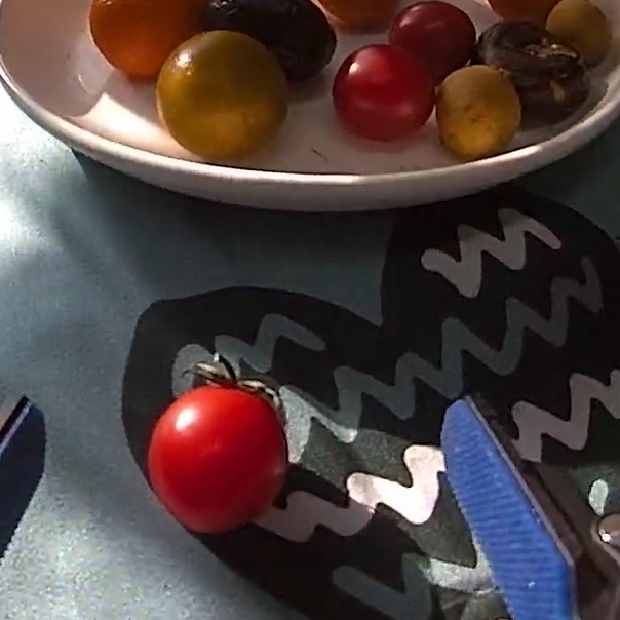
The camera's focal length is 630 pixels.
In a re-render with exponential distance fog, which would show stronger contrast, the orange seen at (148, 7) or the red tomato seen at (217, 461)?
The red tomato

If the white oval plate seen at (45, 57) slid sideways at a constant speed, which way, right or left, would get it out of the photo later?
Right

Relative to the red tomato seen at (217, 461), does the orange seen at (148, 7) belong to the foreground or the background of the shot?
The background

